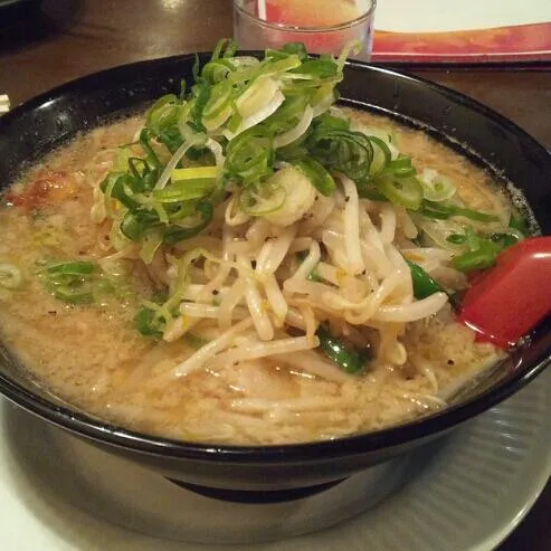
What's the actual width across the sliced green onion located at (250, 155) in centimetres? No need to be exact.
2 centimeters.

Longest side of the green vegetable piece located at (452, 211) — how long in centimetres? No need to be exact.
3 centimeters.

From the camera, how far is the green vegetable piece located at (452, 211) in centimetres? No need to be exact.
44 centimeters.

